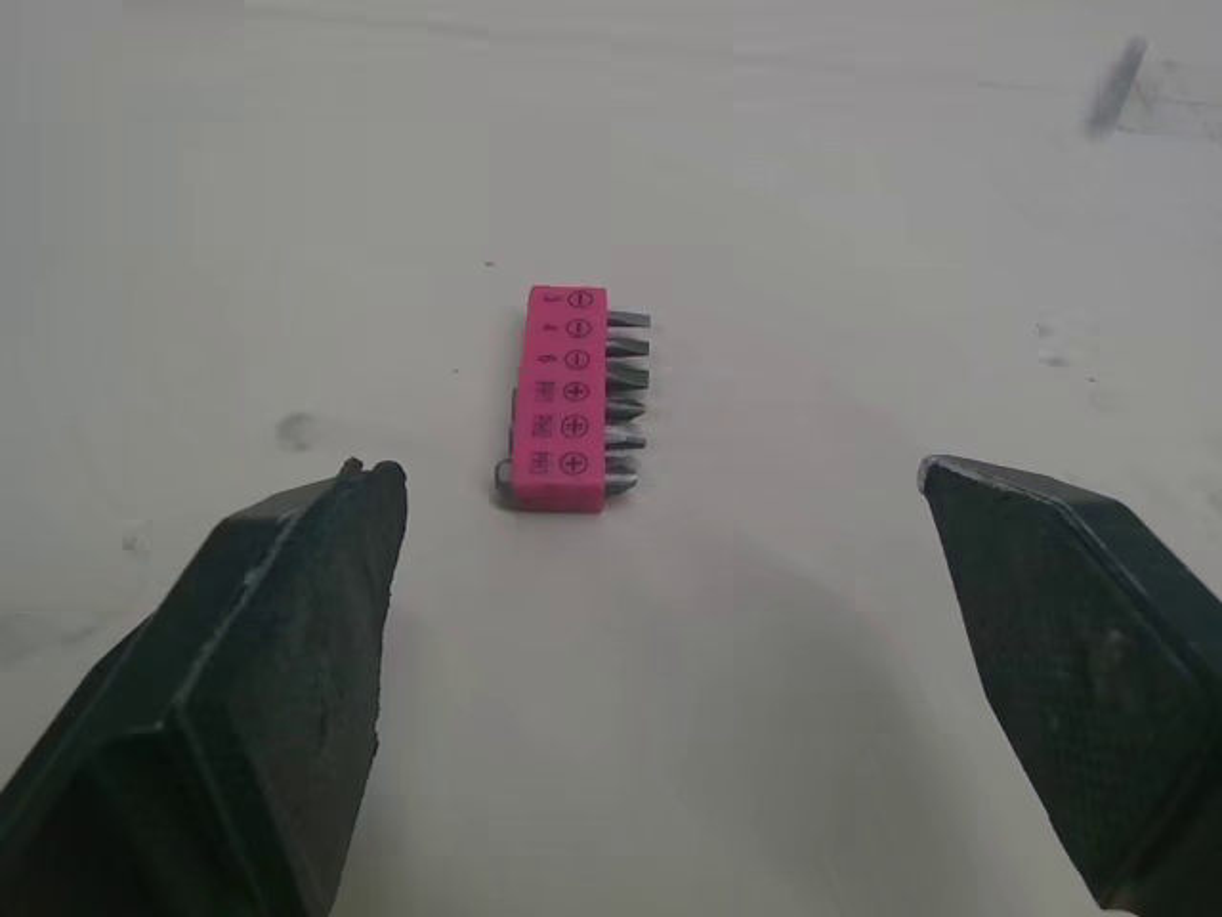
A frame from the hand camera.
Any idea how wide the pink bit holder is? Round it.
1 in.
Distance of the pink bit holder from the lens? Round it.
5 in.
